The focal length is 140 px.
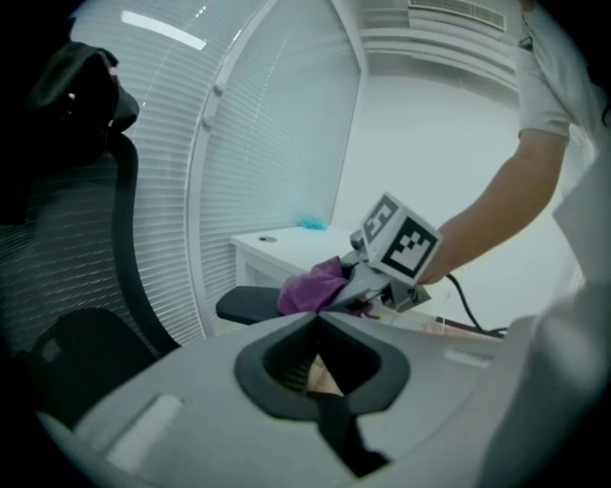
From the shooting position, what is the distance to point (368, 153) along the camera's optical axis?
1.10 m

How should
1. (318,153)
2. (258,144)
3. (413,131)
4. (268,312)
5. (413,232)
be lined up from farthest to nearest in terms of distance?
(413,131)
(318,153)
(258,144)
(268,312)
(413,232)

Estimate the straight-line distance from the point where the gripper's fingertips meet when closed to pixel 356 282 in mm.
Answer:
85

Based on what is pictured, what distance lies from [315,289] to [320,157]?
88.1 cm

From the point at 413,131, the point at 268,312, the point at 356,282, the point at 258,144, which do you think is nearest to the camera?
the point at 356,282

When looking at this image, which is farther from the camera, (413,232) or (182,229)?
(182,229)

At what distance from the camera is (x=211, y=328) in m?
0.47

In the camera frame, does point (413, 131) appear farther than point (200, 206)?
Yes

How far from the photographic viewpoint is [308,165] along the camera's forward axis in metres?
0.76

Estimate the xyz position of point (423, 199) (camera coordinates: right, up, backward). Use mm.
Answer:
(967, 369, -994)

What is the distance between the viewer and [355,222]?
48.96 inches

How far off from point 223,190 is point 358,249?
1.454 feet

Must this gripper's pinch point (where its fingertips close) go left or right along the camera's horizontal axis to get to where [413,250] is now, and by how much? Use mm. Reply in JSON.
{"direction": "right", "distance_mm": 95}

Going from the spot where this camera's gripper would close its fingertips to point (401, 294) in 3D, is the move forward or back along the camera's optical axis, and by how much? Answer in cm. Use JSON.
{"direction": "forward", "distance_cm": 3.1}

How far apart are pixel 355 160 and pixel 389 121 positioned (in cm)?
52.3

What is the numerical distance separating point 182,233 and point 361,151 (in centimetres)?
140.1

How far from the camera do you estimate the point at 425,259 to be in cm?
12.4

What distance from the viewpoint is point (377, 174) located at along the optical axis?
1105 millimetres

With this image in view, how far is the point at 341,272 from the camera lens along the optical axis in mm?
220

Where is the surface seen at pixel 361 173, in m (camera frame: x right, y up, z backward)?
(0.467, 0.614, -1.154)

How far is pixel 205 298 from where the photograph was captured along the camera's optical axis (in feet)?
1.42

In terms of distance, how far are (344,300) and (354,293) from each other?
0.02 meters

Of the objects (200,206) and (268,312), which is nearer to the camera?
(268,312)

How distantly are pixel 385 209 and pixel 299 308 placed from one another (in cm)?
17.1

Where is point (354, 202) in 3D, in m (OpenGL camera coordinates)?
(0.411, 0.364, -1.216)

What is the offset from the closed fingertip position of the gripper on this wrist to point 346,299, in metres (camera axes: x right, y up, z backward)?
(0.040, -0.018, -0.063)

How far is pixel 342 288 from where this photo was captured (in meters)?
0.19
